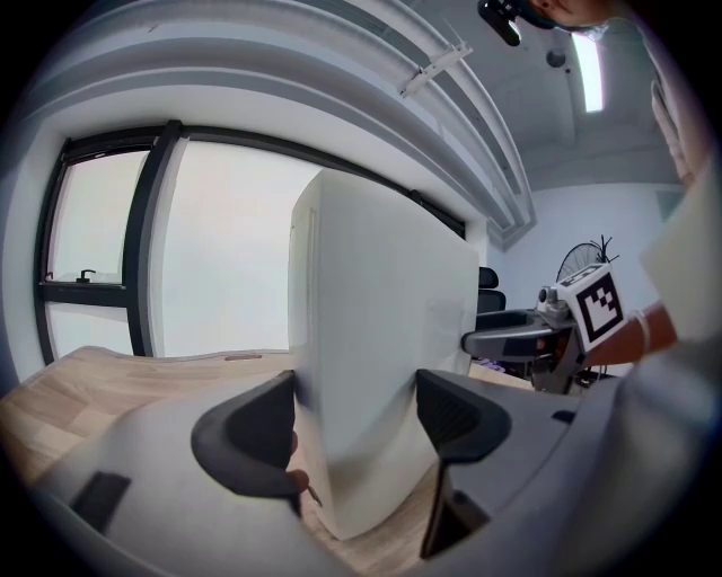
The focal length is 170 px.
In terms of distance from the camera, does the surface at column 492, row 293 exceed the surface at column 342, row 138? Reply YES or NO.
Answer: YES
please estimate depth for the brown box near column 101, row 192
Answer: I can't find the brown box in this picture.
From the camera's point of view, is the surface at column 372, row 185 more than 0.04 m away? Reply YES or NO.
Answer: YES
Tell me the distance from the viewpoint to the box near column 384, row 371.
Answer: Approximately 0.080 m
